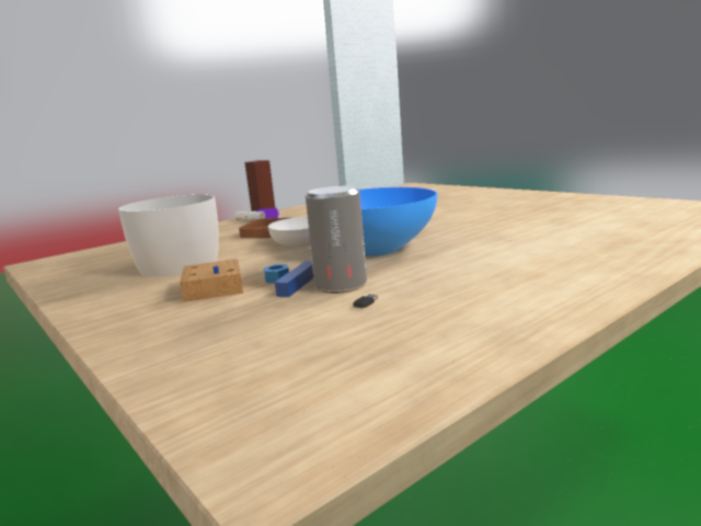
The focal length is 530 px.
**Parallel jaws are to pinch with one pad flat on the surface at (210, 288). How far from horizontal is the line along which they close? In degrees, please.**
0

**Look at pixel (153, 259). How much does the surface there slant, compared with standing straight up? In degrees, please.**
10

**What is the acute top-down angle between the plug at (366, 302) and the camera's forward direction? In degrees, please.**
37

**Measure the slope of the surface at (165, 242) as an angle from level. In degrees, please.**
85

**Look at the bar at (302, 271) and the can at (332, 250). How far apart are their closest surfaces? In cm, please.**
1.7

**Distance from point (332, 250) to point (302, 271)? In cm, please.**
7.3

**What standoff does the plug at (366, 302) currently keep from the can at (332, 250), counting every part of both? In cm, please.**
3.3

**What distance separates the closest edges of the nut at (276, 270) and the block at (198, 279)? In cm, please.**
3.2

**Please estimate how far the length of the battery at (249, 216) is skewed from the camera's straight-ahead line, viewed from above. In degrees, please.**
57

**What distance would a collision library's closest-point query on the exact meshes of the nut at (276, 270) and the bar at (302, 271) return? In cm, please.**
1.4

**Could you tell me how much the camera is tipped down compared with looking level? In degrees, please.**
16

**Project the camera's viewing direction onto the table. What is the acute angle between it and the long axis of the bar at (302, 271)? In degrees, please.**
21

